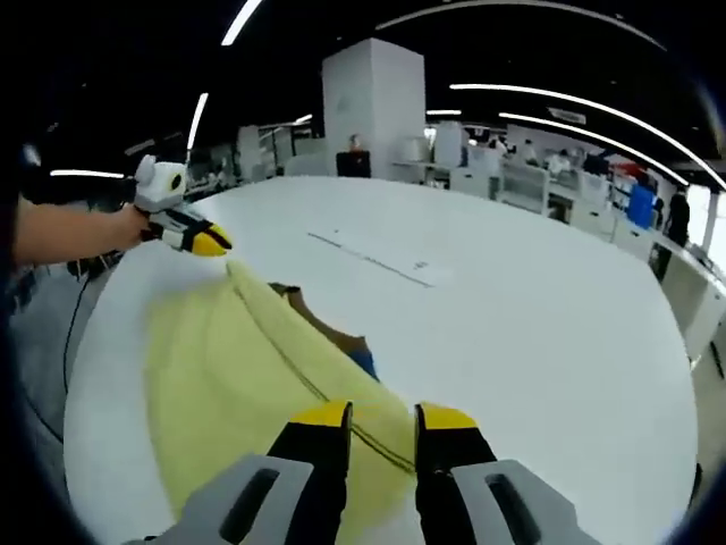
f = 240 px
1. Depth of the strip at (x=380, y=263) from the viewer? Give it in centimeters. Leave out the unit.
33.4
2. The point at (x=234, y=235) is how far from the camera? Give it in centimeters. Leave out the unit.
48.4
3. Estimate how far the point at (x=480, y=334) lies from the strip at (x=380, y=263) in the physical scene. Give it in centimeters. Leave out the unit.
17.2
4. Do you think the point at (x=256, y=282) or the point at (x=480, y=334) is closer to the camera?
point at (x=480, y=334)
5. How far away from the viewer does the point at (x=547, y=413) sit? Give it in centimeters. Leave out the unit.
13.0
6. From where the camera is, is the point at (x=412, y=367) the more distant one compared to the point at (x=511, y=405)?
yes
